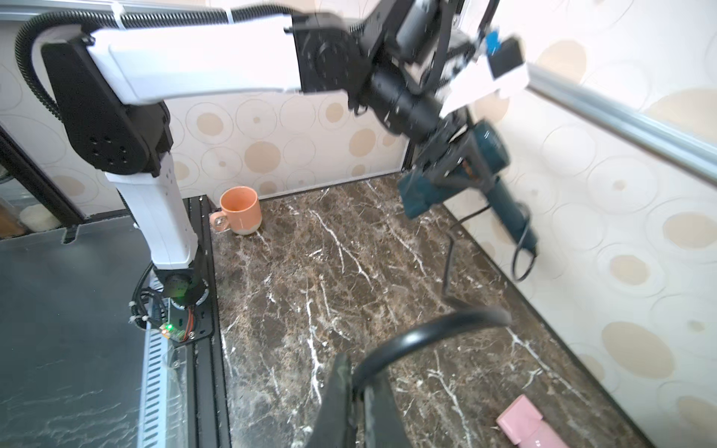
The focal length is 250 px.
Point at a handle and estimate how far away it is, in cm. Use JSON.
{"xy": [217, 218], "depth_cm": 61.6}
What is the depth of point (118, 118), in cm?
23.7
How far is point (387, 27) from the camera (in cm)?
25.8
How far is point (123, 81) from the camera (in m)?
0.220
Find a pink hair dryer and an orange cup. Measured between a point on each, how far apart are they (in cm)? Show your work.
Pink hair dryer: at (521, 422), depth ~ 44.6 cm
Orange cup: at (240, 215), depth ~ 61.8 cm
Offset in the image plane ~ 67.9 cm
Depth offset = 61.8 - 44.6 = 17.2 cm
Total distance = sqrt(offset in the image plane**2 + depth offset**2) = sqrt(67.9**2 + 17.2**2) = 70.0 cm
